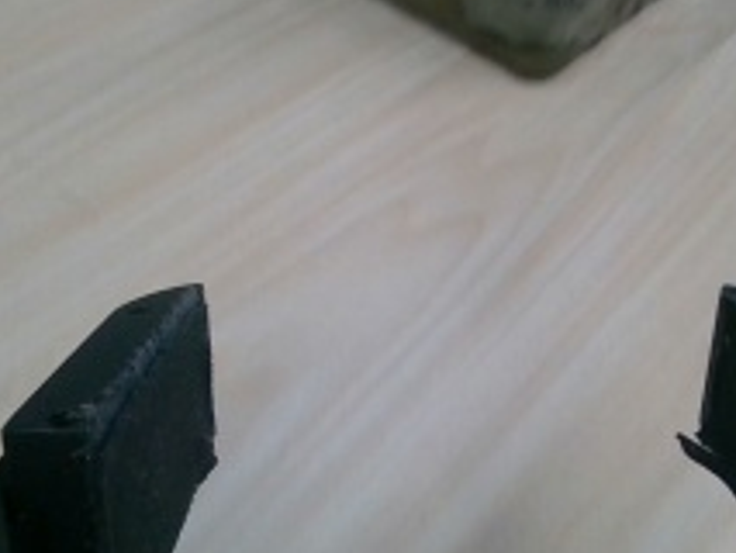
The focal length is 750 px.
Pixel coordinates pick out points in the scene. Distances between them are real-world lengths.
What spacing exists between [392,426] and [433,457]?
0.013 meters

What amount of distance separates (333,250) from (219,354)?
45 millimetres

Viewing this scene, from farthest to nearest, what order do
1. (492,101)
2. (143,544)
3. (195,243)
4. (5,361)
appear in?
(492,101)
(195,243)
(5,361)
(143,544)

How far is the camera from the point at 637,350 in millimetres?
195

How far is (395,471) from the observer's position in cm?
17.5

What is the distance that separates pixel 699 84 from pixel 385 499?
0.191 m

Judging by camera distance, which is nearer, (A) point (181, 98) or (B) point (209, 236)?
(B) point (209, 236)

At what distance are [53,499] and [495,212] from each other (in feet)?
0.579

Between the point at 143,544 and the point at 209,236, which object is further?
the point at 209,236

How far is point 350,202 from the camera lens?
0.229 metres

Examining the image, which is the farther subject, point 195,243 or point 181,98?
point 181,98

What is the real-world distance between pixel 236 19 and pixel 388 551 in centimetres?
20.9

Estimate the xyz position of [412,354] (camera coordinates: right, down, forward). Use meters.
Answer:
(0.012, 0.020, 0.195)

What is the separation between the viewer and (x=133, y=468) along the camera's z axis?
7.4 cm

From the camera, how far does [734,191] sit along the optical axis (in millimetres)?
231

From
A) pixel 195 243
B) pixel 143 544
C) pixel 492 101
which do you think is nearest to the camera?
pixel 143 544

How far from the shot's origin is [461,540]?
0.540 ft

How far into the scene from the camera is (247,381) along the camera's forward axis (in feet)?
0.622

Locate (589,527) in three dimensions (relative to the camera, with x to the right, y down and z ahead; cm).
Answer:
(5.0, 5.6, 16.6)

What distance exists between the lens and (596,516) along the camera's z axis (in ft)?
0.550

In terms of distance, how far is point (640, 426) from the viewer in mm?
181

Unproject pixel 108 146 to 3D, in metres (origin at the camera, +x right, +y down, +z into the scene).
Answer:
(-0.083, -0.041, 0.244)
